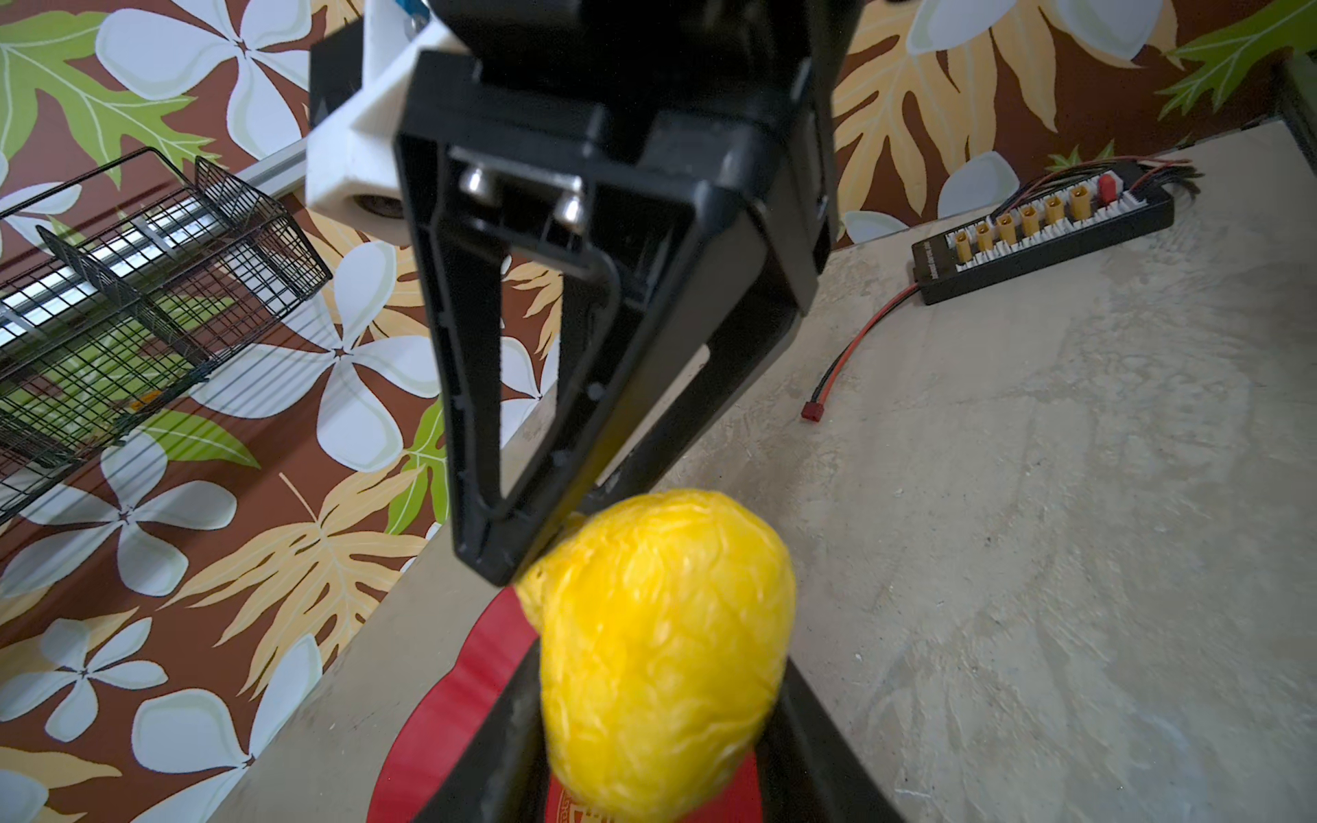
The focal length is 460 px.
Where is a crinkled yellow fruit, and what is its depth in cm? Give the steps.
Location: (660, 598)
Edges: (541, 680), (790, 632)
Apparent span = √((790 − 541)² + (680 − 632)²) = 254 px
Real span ≈ 4.1 cm
Distance = focal length × real span / apparent span = 460 × 4.1 / 254 = 7.4 cm
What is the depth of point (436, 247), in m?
0.08
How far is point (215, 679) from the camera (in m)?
0.47
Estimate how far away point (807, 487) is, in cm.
30.5
